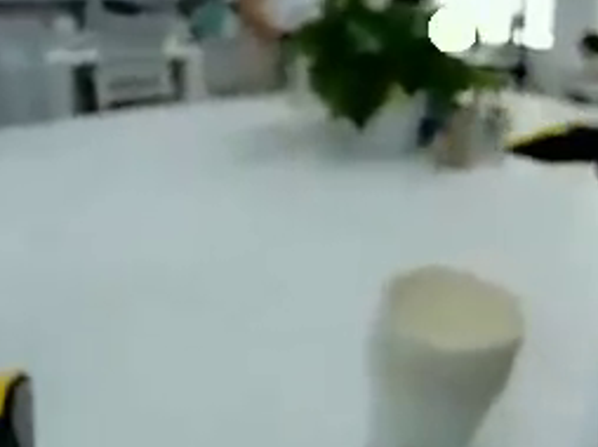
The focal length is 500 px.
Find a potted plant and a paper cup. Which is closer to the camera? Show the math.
Potted plant: pixel (380, 69), depth ~ 82.0 cm
Paper cup: pixel (443, 363), depth ~ 19.3 cm
Depths: 19.3 < 82.0
Closer: paper cup
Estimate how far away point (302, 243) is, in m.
0.542
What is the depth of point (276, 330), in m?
0.385
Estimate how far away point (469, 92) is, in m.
0.837
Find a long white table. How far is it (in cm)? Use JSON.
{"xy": [109, 269], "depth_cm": 45.8}
